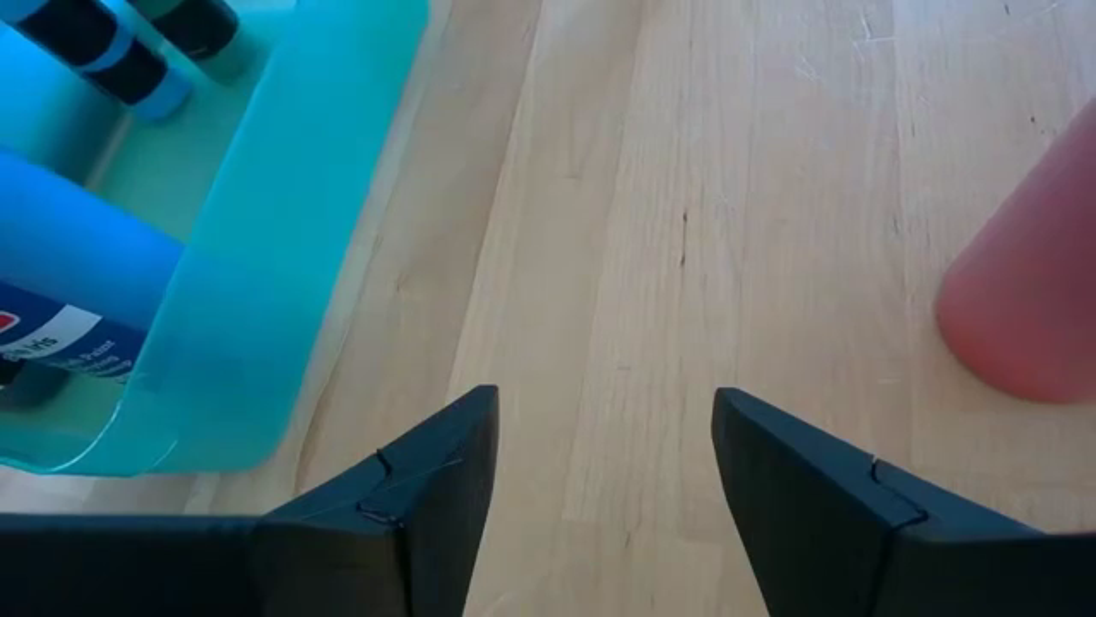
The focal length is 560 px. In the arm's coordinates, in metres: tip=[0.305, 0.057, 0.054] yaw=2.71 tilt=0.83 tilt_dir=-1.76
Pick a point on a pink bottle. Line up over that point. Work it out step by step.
Pink bottle: at (1018, 292)
Going straight down, the gripper lands at: (641, 467)
Gap right in the image ~ 0.091 m
Gap up in the image ~ 0.028 m
Image right, in the arm's axes = (cos(yaw), sin(yaw)) = (cos(2.71), sin(2.71)) = (-0.908, 0.418)
Image up, in the arm's axes = (-sin(yaw), cos(yaw)) = (-0.418, -0.908)
Move = gap right * image right + gap up * image up = 0.091 * (-0.908, 0.418) + 0.028 * (-0.418, -0.908) = (-0.094, 0.013) m
Target = tip + move = (0.305, 0.057) + (-0.094, 0.013) = (0.211, 0.070) m
Length of the move = sqrt((-0.094)**2 + 0.013**2) = 0.095 m
Lined up already (within 0.02 m)? 0.095 >= 0.02, so no
